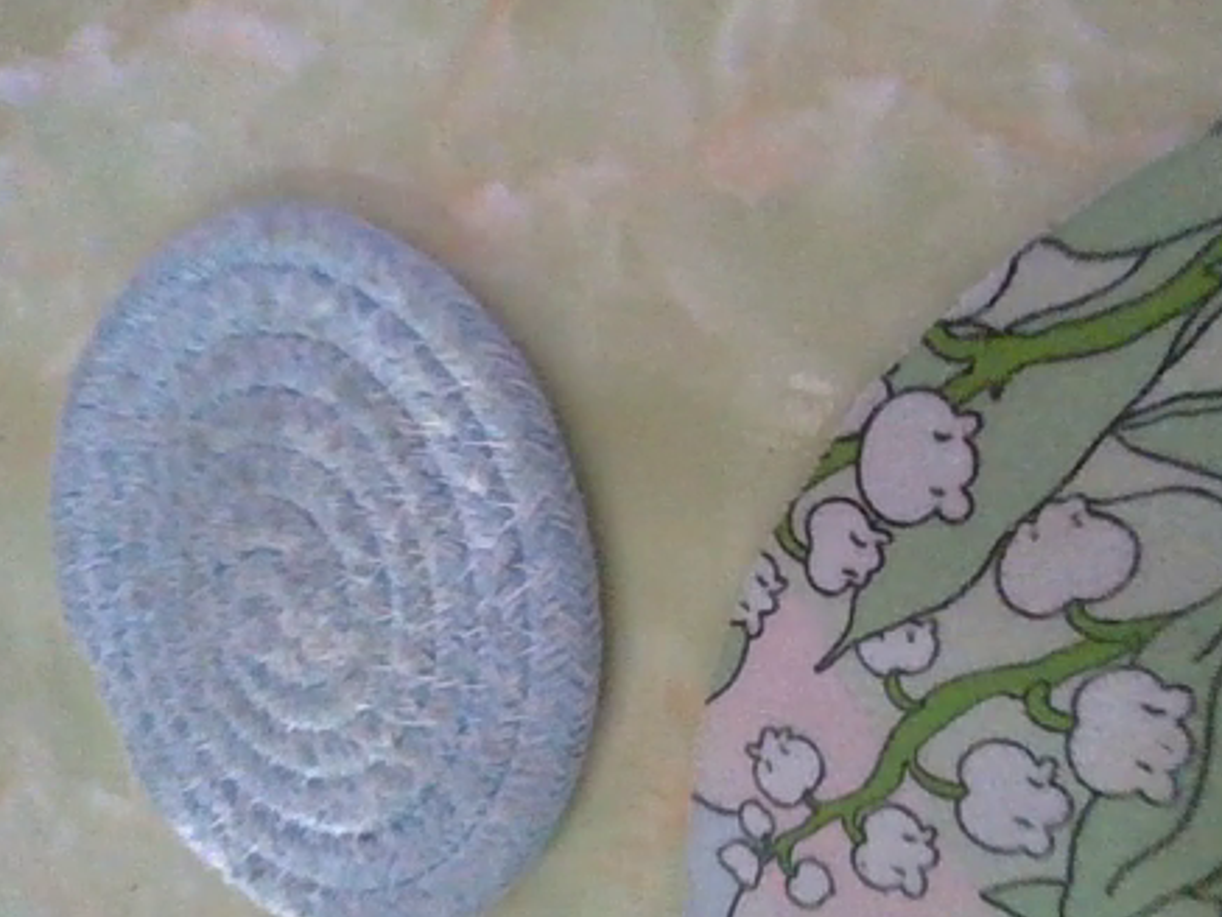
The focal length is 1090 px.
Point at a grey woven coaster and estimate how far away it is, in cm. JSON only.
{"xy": [328, 571], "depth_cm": 15.0}
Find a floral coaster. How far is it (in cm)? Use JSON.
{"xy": [1142, 636], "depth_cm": 10.1}
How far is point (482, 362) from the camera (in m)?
0.130
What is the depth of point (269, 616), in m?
0.158
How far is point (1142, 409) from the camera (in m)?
0.099
